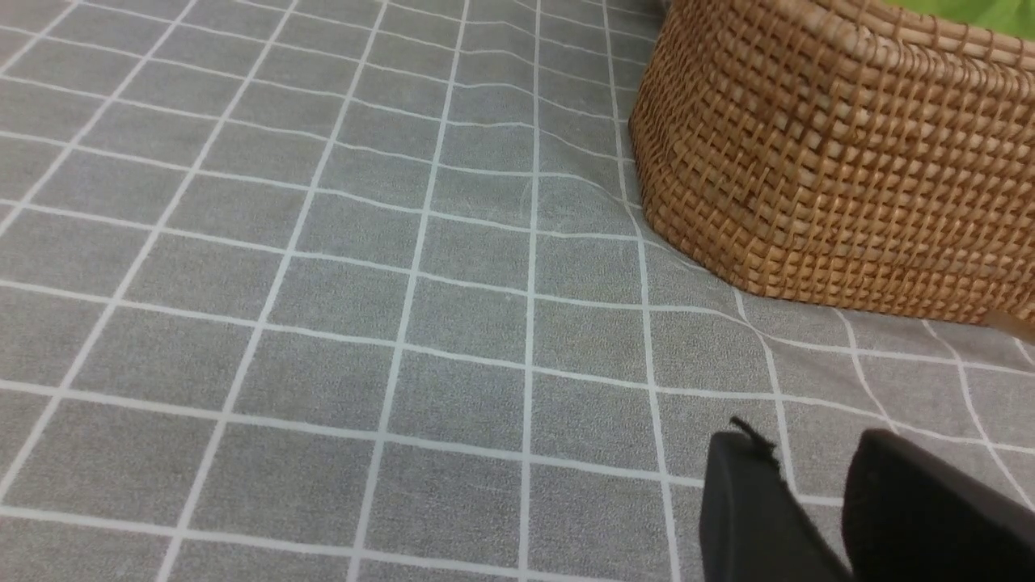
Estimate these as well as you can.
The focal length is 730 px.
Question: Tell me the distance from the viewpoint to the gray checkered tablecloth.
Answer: 271 millimetres.

